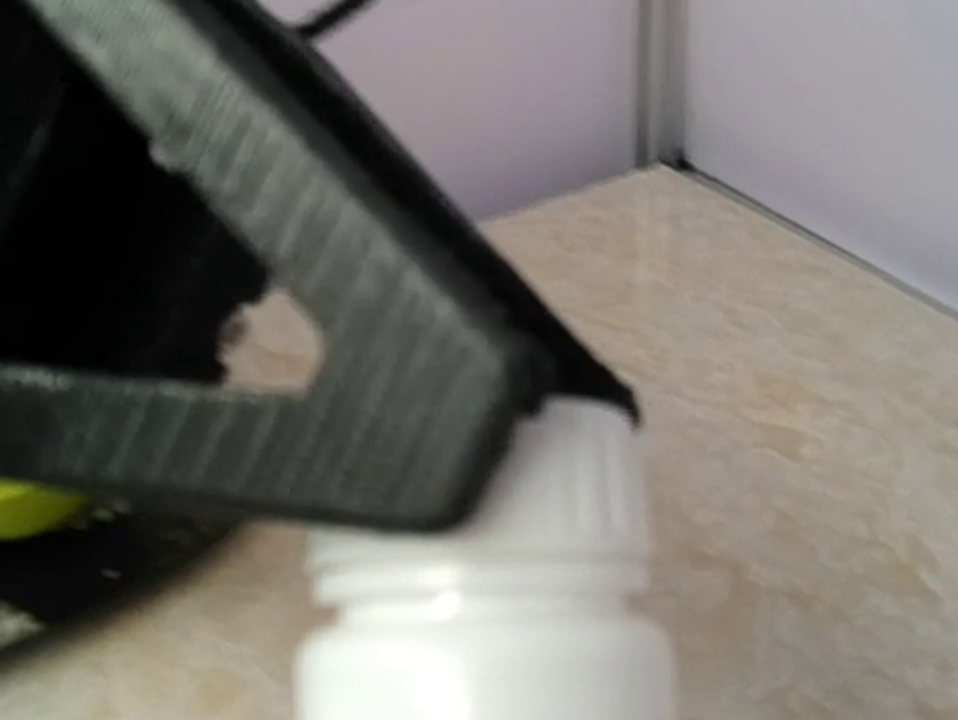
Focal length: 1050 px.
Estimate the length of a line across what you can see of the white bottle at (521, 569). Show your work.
Physical span ≈ 2.7 cm
Edge pixels: (311, 569), (646, 569)
Span in pixels = 646 − 311 = 335 px
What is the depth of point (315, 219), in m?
0.08
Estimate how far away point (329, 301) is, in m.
0.08
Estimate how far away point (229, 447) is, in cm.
8.0
